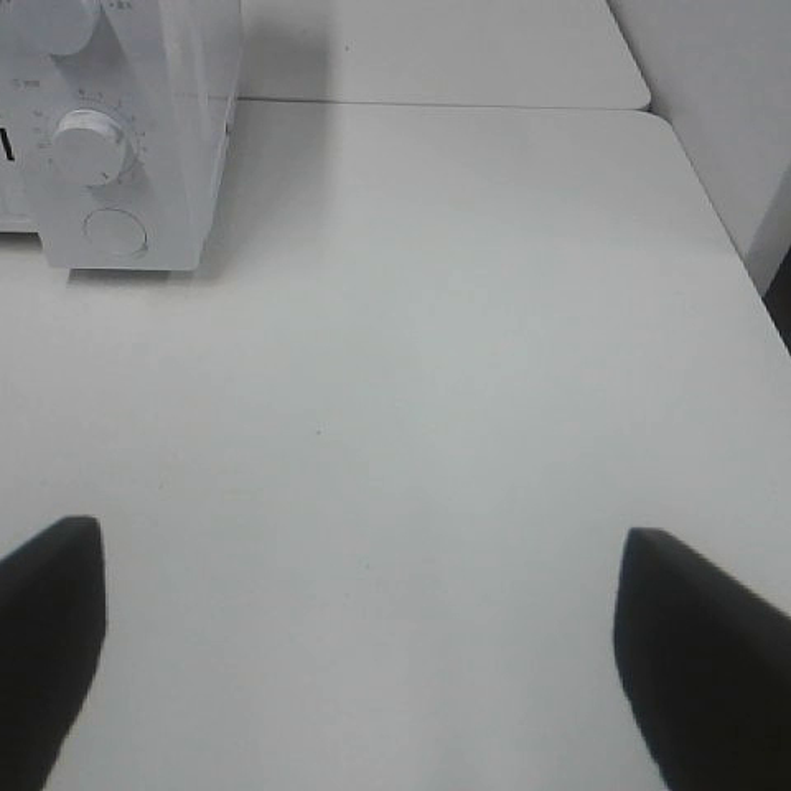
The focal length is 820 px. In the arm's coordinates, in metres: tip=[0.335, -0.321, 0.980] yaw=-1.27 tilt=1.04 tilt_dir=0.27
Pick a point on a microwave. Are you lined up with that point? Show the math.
Microwave: pixel (70, 122)
Where the gripper would land, going straight down: below the picture
Gap right in the picture ≈ -0.141 m
Gap up in the picture ≈ 0.321 m
Picture right, in the arm's axes = (cos(yaw), sin(yaw)) = (cos(-1.27), sin(-1.27)) = (0.296, -0.955)
Picture up, in the arm's axes = (-sin(yaw), cos(yaw)) = (0.955, 0.296)
Move = gap right × picture right + gap up × picture up = -0.141 × (0.296, -0.955) + 0.321 × (0.955, 0.296) = (0.265, 0.230) m
New position = tip + move = (0.335, -0.321) + (0.265, 0.230) = (0.600, -0.091) m
Distance to move = √(0.265² + 0.230²) = 0.351 m
Lined up (within 0.02 m)? 0.351 ≥ 0.02, so no
